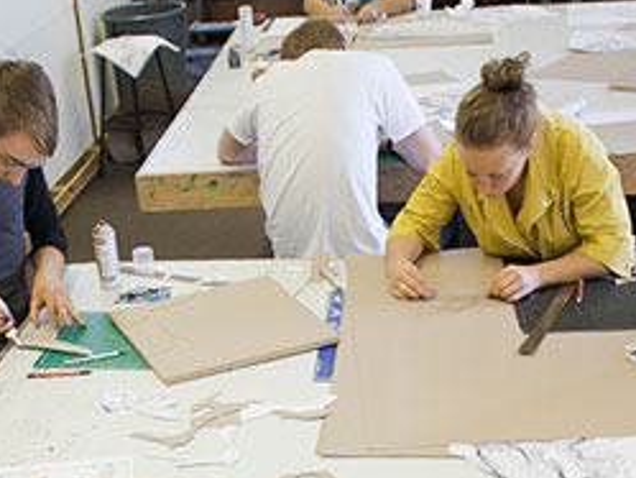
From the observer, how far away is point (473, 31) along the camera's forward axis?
14.4 ft

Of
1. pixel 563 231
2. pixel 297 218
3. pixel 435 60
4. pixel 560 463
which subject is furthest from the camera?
pixel 435 60

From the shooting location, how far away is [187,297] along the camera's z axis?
6.85 feet

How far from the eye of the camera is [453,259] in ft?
7.24

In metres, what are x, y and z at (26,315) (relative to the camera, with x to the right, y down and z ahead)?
(-0.70, 0.18, 2.24)

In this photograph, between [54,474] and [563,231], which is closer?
[54,474]

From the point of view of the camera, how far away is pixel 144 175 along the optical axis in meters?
2.88

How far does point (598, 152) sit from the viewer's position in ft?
7.00

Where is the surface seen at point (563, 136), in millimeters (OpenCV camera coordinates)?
(502, -209, 2096)

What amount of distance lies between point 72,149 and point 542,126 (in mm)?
3533

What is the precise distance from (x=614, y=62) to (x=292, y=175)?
181cm

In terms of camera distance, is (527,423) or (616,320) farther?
(616,320)

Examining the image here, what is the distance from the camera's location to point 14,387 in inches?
70.7

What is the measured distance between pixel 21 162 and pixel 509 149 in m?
0.96

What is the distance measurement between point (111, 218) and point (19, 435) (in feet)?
10.5

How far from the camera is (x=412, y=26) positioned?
4531mm

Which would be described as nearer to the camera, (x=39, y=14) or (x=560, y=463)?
(x=560, y=463)

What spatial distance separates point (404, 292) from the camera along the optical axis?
6.62 ft

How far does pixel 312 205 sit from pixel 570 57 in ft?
6.00

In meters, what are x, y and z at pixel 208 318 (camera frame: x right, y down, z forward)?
(-0.24, 0.17, 1.99)

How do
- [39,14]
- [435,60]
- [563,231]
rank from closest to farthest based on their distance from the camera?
[563,231] → [435,60] → [39,14]

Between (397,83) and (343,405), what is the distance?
1.21m

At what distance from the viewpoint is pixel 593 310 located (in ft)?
6.44
